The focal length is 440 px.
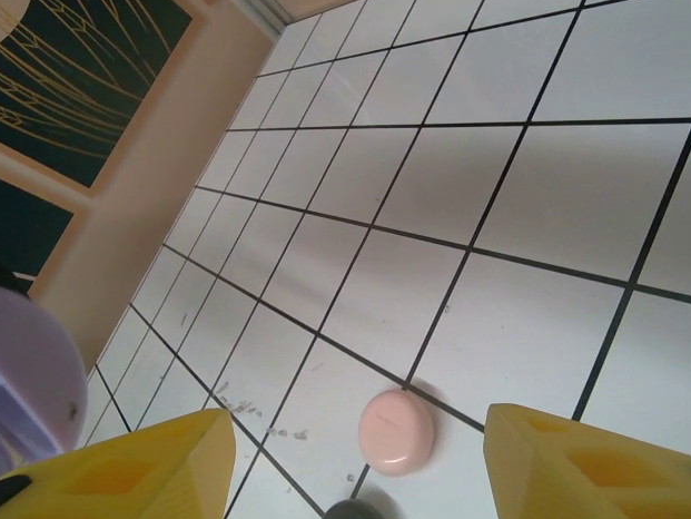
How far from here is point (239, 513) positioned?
1.084 feet

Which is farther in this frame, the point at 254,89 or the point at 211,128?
the point at 211,128

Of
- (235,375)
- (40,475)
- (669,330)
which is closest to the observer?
(40,475)

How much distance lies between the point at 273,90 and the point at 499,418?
63.0 cm

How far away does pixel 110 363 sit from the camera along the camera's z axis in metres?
0.606

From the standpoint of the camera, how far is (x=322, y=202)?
1.425 ft

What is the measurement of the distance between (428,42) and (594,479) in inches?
17.26

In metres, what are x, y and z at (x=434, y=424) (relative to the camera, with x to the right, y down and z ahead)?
(0.053, 0.098, 0.259)

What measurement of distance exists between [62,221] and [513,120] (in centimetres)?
62.2

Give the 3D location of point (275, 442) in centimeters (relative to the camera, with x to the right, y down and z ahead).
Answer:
(-5.5, 14.2, 33.8)

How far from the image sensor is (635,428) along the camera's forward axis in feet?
0.641

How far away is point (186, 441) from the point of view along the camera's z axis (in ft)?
0.243

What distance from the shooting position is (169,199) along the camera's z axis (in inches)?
28.16

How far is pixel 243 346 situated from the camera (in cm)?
42.0

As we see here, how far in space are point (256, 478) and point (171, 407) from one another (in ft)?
0.545

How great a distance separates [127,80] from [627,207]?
0.674m

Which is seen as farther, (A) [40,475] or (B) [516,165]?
(B) [516,165]

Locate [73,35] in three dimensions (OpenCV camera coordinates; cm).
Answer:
(-37.2, -30.7, 60.4)

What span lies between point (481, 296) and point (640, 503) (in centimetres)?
22.6

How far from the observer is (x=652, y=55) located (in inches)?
10.58

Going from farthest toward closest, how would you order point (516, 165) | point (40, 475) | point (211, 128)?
point (211, 128)
point (516, 165)
point (40, 475)

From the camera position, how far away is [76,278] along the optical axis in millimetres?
660

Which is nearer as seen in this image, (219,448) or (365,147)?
(219,448)
